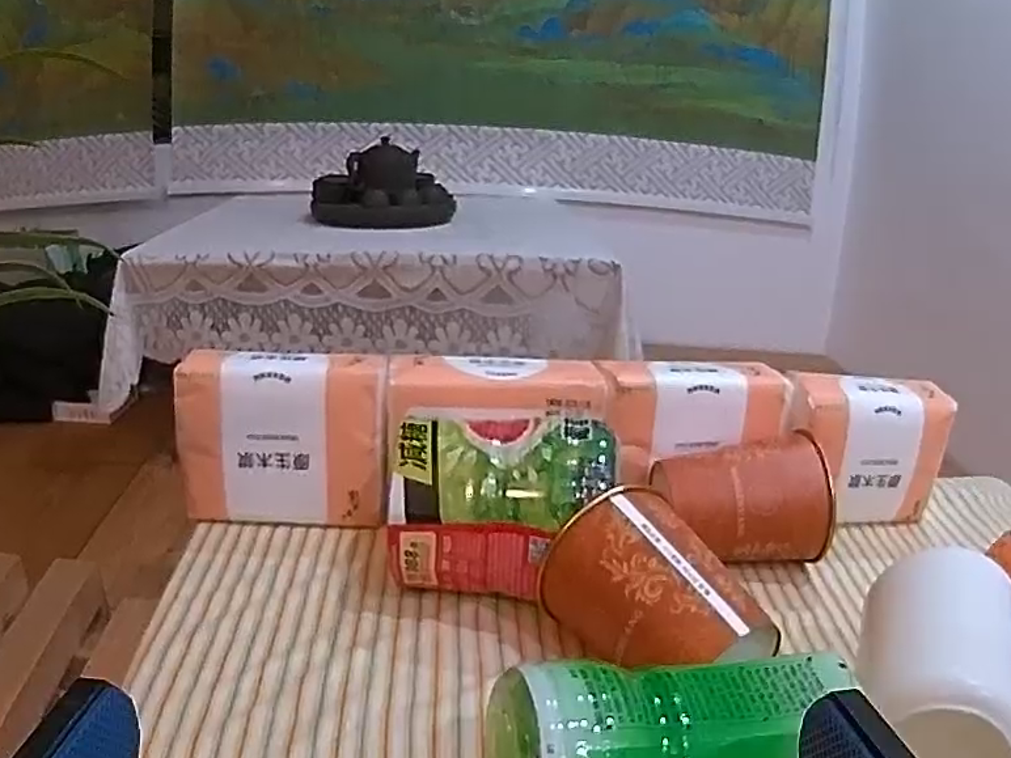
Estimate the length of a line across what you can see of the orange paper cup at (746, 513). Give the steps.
Physical size ~ 5.8 cm
Opposite edges: (733, 447), (756, 560)
Apparent size = sqrt((756 - 733)**2 + (560 - 447)**2) = 115 px
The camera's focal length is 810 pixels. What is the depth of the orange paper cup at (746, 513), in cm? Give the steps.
Distance from the camera = focal length * physical size / apparent size = 810 * 5.8 / 115 = 40.9 cm
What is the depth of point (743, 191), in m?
1.689
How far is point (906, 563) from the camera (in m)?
0.293
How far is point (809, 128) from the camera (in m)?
1.628
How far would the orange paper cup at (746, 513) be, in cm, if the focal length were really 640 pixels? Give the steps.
Distance from the camera = focal length * physical size / apparent size = 640 * 5.8 / 115 = 32.3 cm
